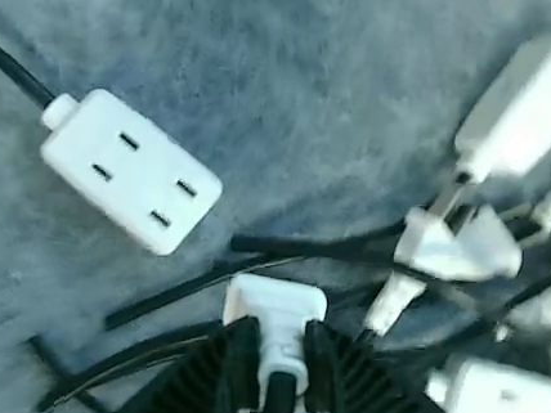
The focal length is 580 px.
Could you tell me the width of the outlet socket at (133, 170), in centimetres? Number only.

2.9

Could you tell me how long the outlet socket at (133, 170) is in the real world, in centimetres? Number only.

5.6

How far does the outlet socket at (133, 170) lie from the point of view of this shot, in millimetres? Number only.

174

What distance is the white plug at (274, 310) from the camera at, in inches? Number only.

5.4

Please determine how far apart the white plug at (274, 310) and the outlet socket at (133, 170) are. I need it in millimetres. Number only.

70

